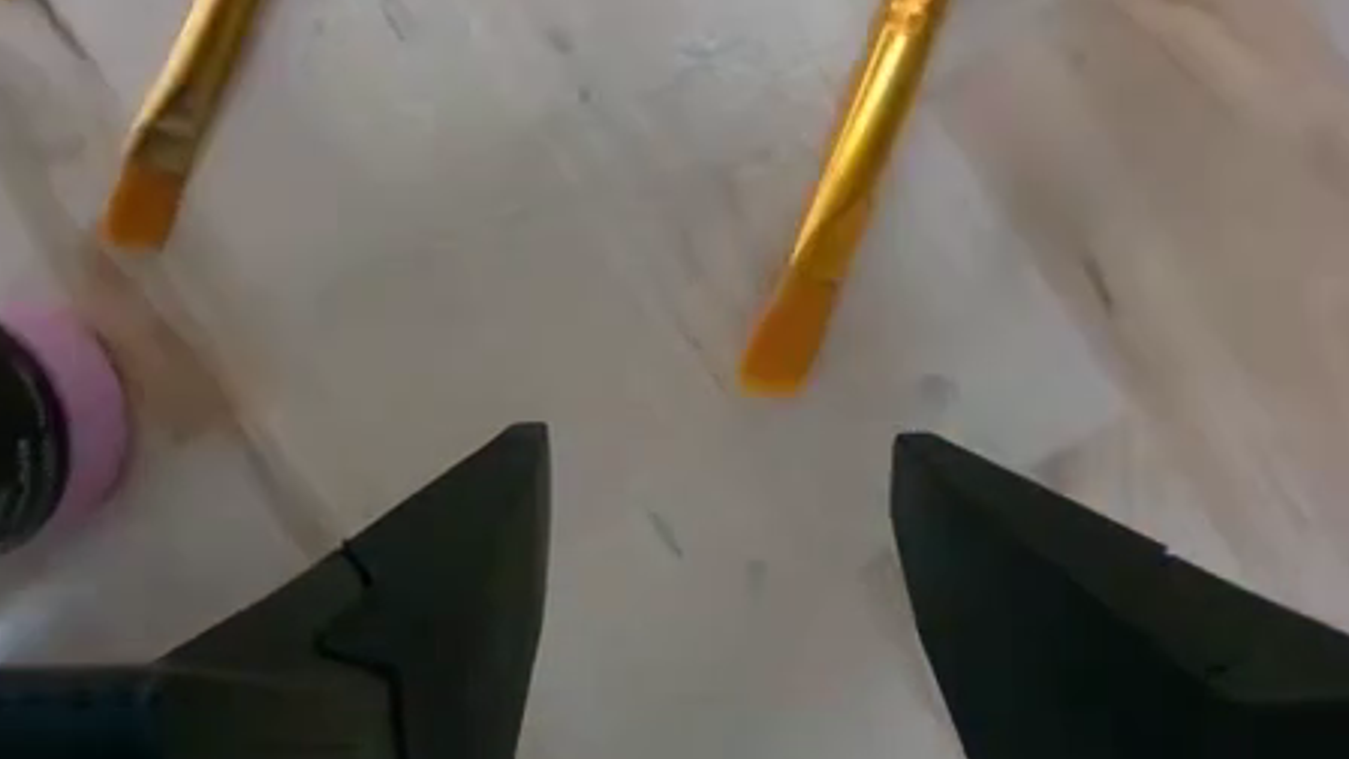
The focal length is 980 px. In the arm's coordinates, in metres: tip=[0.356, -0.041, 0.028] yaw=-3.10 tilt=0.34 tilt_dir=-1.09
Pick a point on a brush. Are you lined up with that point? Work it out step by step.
Brush: at (790, 332)
Going straight down, the gripper lands at: (735, 436)
Error right in the image ≈ 0.008 m
Error up in the image ≈ 0.014 m
Image right, in the arm's axes = (cos(yaw), sin(yaw)) = (cos(-3.10), sin(-3.10)) = (-0.999, -0.042)
Image up, in the arm's axes = (-sin(yaw), cos(yaw)) = (0.042, -0.999)
Move = error right × image right + error up × image up = 0.008 × (-0.999, -0.042) + 0.014 × (0.042, -0.999) = (-0.007, -0.014) m
Goal = tip + move = (0.356, -0.041) + (-0.007, -0.014) = (0.349, -0.055) m
Length of the move = √((-0.007)² + (-0.014)²) = 0.016 m
Lined up (within 0.02 m)? 0.016 < 0.02, so yes
